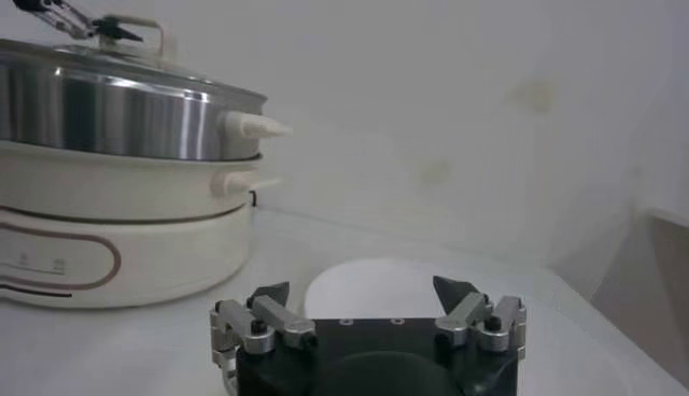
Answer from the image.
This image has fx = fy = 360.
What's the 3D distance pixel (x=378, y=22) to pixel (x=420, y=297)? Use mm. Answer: Roughly 509 mm.
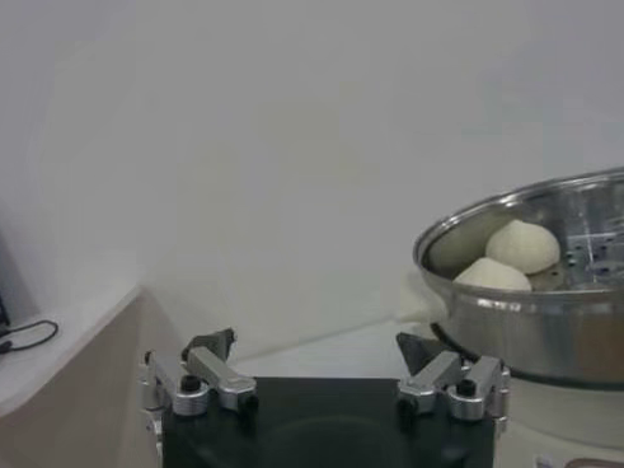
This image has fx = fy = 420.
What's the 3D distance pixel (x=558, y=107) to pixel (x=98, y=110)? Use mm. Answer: Roughly 750 mm.
